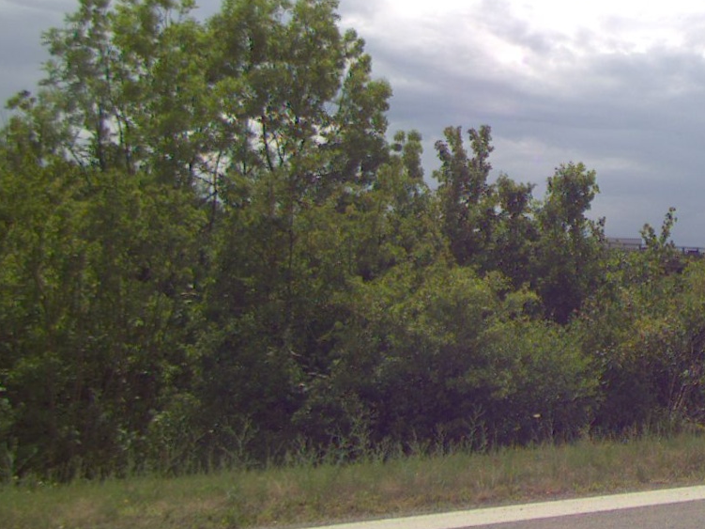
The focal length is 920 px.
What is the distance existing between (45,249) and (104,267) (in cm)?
72

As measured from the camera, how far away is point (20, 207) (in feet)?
33.3

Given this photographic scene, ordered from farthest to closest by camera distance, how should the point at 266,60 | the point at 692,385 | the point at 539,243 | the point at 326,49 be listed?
1. the point at 326,49
2. the point at 266,60
3. the point at 539,243
4. the point at 692,385

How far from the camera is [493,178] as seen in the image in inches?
673

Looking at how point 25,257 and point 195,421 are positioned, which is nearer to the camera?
point 25,257

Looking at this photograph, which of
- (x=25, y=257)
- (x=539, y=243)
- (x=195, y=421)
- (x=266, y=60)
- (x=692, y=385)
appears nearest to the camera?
(x=25, y=257)

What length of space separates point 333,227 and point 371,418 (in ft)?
7.87

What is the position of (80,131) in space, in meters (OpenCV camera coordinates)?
(-4.84, -2.35, 18.44)

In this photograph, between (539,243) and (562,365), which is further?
(539,243)

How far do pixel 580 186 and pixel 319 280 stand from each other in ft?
18.6

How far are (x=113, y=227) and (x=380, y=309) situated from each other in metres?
3.31

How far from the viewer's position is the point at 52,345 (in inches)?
433

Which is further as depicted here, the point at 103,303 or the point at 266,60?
the point at 266,60

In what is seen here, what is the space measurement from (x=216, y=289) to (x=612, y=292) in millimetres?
6093

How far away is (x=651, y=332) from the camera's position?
1413cm

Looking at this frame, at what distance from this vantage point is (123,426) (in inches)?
431

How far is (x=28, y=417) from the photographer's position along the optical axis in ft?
36.1

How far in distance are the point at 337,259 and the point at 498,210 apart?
5088 millimetres

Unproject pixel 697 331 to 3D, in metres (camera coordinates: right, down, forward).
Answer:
(5.52, 1.04, 14.12)

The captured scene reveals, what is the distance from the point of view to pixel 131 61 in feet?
62.3

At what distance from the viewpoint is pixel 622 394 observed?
42.3ft

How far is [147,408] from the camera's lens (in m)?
12.5

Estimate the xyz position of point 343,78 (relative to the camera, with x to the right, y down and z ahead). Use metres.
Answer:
(-0.13, -3.73, 19.80)
